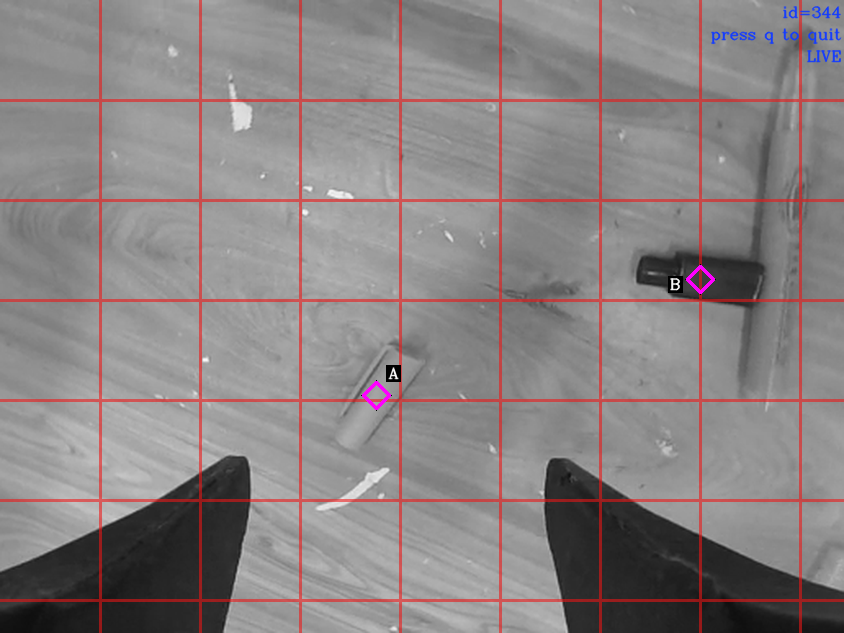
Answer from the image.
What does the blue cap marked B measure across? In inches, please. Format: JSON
{"answer_in": 0.5}
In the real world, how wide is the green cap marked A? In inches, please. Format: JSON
{"answer_in": 0.6}
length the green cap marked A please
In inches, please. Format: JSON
{"answer_in": 1.6}
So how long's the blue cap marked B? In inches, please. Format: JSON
{"answer_in": 1.4}
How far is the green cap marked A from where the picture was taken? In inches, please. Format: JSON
{"answer_in": 8.5}
